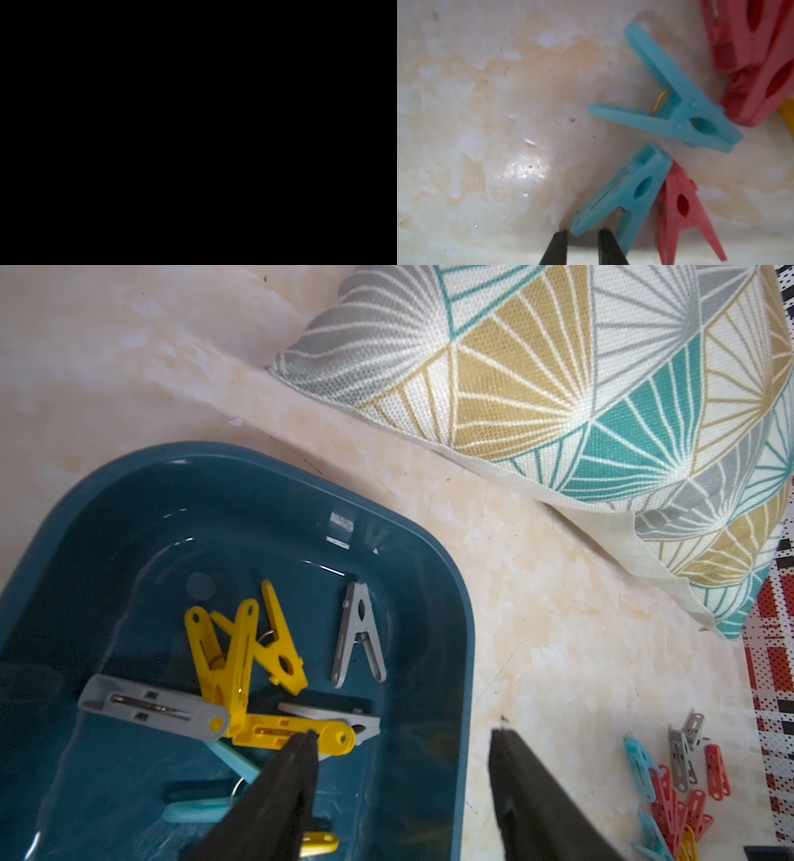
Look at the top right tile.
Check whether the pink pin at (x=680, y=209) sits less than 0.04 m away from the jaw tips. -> nope
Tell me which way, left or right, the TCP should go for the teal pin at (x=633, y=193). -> right
